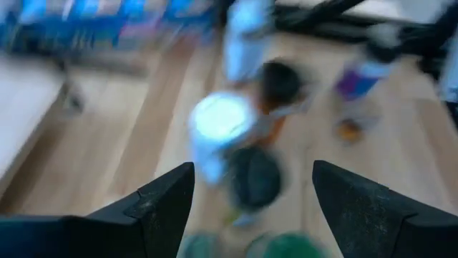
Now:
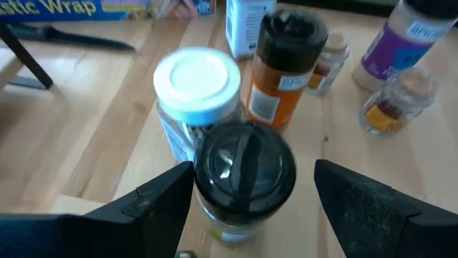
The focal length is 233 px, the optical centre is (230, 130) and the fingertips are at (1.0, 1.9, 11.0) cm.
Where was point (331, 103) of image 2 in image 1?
[311, 118]
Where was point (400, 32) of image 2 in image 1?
[358, 70]
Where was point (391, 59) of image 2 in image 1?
[353, 89]
